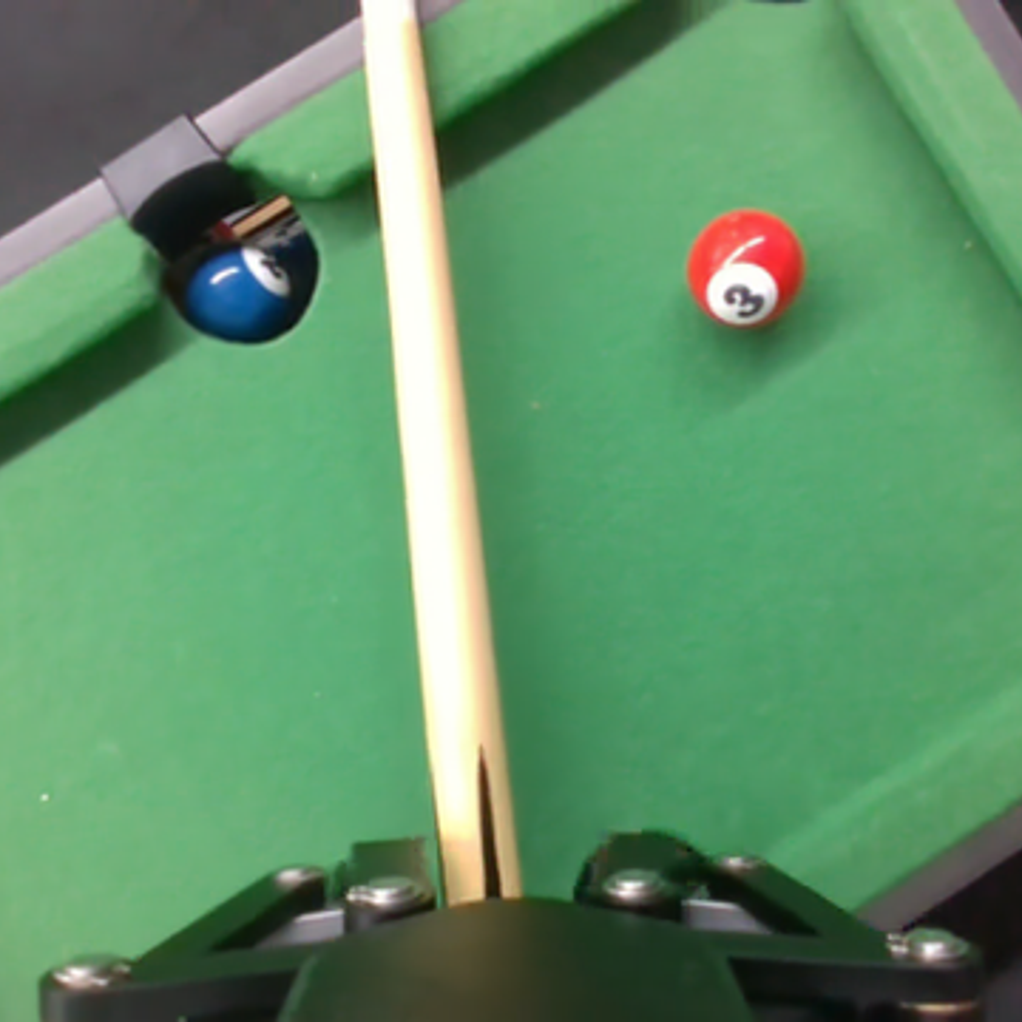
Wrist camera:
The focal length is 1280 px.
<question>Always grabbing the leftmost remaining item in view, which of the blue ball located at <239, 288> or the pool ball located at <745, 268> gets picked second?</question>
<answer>The pool ball</answer>
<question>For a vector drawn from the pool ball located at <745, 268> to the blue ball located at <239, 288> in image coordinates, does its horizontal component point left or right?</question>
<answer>Left</answer>
